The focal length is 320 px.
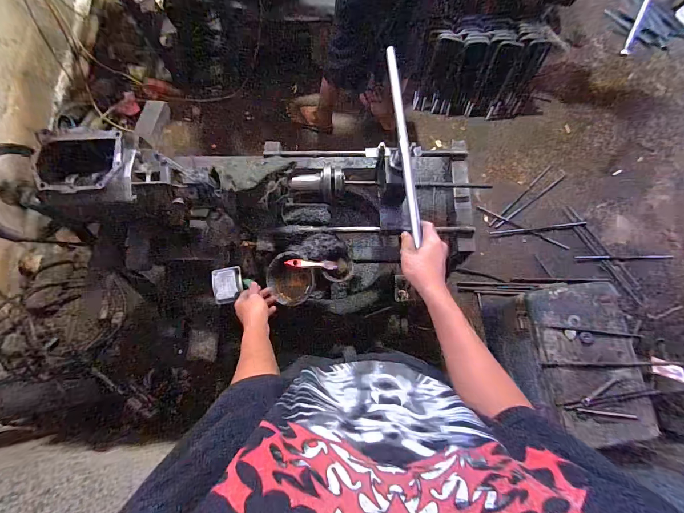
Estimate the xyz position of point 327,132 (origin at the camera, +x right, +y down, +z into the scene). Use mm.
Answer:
(-74, -632, 1652)

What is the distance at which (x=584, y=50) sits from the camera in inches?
80.67

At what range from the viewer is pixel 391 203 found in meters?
0.750

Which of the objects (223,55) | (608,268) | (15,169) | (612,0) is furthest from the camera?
(612,0)

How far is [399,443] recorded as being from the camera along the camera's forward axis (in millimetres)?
310

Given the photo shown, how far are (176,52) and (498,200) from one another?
5.747 feet

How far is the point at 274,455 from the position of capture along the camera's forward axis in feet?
0.877

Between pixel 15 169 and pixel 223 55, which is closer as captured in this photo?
pixel 15 169

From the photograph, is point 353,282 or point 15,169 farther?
point 353,282

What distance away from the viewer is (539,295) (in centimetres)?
107.1

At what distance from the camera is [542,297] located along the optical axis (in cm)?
106.9

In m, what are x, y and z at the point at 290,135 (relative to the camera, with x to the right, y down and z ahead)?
(-0.262, -0.620, 1.666)

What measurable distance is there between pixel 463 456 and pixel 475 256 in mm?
1388

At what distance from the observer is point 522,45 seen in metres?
1.457

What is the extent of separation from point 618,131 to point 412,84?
3.683ft

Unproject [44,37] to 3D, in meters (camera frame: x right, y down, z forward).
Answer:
(-1.421, -1.045, 1.548)

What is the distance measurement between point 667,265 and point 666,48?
145.5 cm

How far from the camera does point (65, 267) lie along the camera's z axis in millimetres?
1441

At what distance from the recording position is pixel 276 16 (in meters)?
1.453

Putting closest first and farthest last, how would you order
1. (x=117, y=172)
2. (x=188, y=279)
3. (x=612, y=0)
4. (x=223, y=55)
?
(x=117, y=172) < (x=188, y=279) < (x=223, y=55) < (x=612, y=0)

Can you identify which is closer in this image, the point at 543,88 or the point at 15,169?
the point at 15,169

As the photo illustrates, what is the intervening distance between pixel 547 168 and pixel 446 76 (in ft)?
2.253

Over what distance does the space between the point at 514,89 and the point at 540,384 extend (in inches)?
54.24
